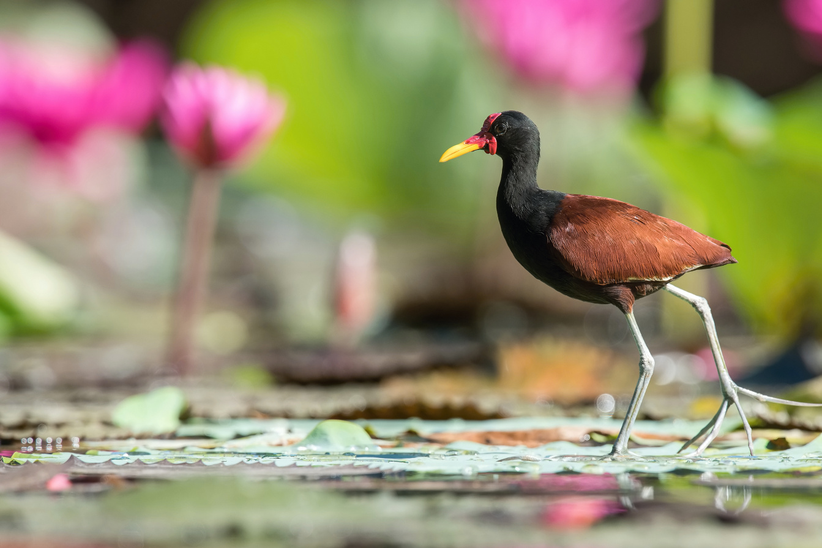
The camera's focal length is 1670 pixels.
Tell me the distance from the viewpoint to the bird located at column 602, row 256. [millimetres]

Somewhere near 926 millimetres.

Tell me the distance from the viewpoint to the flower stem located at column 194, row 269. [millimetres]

Somewhere near 1432 millimetres.

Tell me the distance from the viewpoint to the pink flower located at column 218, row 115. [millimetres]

Somewhere near 1373 millimetres.

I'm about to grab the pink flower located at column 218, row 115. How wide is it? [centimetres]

About 9.6 centimetres.

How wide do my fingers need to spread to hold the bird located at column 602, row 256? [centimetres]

Somewhere near 6.7 centimetres.

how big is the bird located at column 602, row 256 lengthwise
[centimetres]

Somewhere around 24.0 centimetres.

